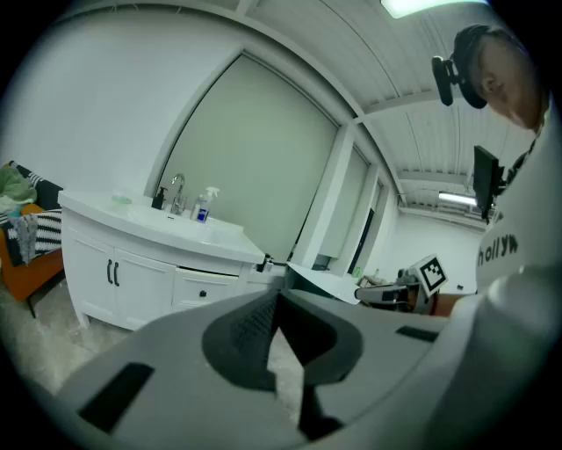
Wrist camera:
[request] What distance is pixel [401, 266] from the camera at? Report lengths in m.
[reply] 2.68 metres.
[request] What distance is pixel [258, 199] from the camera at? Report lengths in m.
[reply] 1.25 metres.
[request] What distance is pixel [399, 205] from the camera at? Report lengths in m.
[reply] 2.95 metres.
